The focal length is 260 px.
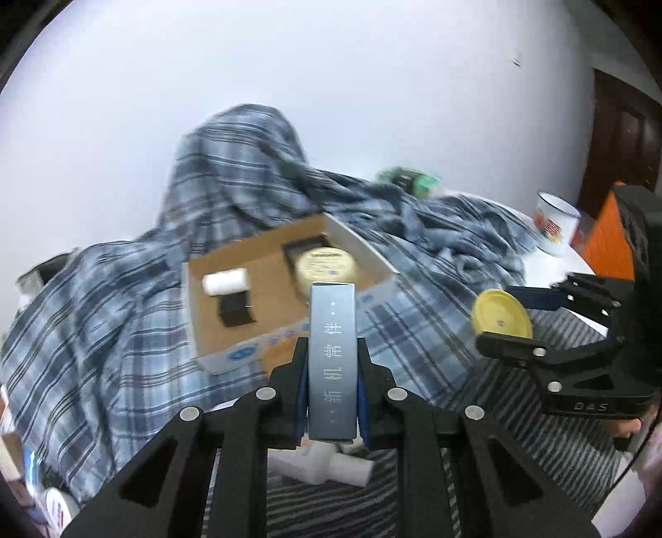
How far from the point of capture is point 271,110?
1.048 feet

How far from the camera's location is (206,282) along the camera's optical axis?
314 mm

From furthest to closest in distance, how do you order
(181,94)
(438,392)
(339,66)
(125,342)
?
(339,66), (181,94), (125,342), (438,392)

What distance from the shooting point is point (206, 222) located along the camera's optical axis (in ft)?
1.071

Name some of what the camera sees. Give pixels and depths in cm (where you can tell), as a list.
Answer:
- flowered enamel mug [555, 224]
- grey box [333, 360]: 9.4 cm
- cardboard tray [232, 356]: 23.3 cm

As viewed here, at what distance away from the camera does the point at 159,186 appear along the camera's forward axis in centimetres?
37.8

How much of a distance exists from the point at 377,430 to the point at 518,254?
426 mm

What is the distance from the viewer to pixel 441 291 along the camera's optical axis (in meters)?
0.298

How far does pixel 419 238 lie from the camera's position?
1.299 feet

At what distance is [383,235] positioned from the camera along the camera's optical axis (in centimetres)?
39.1

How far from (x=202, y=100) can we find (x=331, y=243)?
1.182 ft

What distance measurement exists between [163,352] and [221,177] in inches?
9.46

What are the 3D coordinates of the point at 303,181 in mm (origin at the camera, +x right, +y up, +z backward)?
(-44, 158, -387)

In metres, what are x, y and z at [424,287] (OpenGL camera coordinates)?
(0.121, -0.010, -0.316)

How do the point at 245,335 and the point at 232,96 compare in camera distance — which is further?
the point at 232,96

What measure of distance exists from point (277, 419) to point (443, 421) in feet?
0.166

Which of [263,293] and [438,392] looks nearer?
[438,392]

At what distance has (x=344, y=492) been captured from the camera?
136mm
